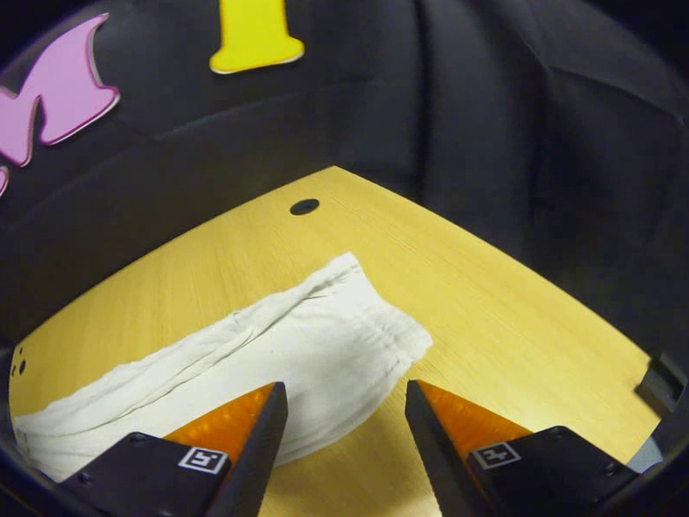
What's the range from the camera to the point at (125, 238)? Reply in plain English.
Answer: About 0.420 m from the camera.
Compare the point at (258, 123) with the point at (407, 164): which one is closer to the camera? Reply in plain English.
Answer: That's the point at (258, 123).
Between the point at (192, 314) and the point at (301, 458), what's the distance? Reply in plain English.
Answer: My estimate is 0.241 m.
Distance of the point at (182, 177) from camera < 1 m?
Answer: yes
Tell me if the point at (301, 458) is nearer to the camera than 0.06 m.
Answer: no
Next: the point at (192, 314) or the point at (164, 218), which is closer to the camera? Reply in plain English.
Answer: The point at (192, 314) is closest.
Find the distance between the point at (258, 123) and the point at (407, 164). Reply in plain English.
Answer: Close to 0.349 m.
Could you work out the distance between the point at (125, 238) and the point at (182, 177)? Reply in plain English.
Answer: 0.183 m
